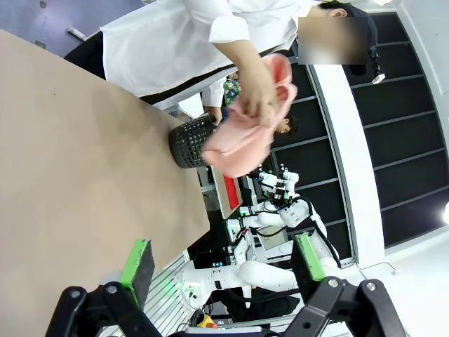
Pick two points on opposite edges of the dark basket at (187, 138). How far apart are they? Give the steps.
Physical size ≈ 19.7 cm
Opposite edges: (188, 122), (199, 166)
Size in the image = √((199 − 188)² + (166 − 122)²) = 45 px
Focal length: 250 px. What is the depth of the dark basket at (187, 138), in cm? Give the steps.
Depth = focal length × physical size / size in the image = 250 × 19.7 / 45 = 109.4 cm
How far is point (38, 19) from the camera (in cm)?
126.8
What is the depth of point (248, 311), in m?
2.304
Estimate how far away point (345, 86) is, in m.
4.219
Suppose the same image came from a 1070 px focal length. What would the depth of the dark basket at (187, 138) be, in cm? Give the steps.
Depth = focal length × physical size / size in the image = 1070 × 19.7 / 45 = 468.4 cm
